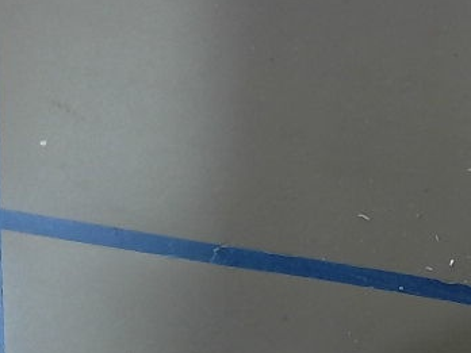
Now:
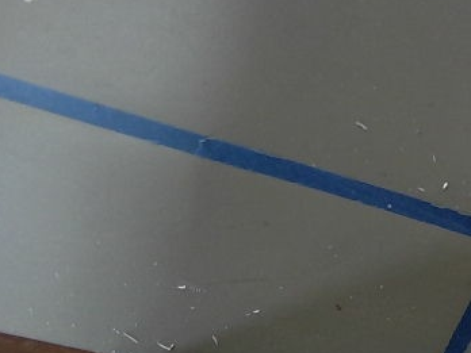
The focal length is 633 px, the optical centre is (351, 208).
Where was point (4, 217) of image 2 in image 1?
[39, 341]
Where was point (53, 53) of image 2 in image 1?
[70, 187]
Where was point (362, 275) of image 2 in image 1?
out of view
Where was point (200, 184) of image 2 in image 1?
[219, 289]
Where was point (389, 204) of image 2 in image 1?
[400, 286]
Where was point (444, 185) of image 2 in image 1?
[451, 262]
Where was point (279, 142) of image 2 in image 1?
[288, 242]
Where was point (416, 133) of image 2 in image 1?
[416, 217]
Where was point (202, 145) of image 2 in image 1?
[216, 253]
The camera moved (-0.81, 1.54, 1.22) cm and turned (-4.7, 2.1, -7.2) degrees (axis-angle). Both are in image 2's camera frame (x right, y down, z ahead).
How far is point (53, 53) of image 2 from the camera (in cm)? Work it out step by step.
Match in image 1: (70, 187)
Lens distortion: small
Corrected for the turn = (70, 187) rotated by (4.7, -2.1, 7.2) degrees = (48, 97)
Parallax in y = 97 - 53 = 44 px
Pixels from centre = 97 - 208 = -111 px
Depth = (focal length · move down - pixels from centre · move ahead) / parallax = (633 · 1.54 - (-111) · 1.22) / 44 = (974.82 - (-135.42)) / 44 = 1110.24 / 44 = 25.2 cm
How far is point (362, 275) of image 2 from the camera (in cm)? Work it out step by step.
Match in image 1: out of view, so can't triangulate
Estimated depth ≈ 29.2 cm
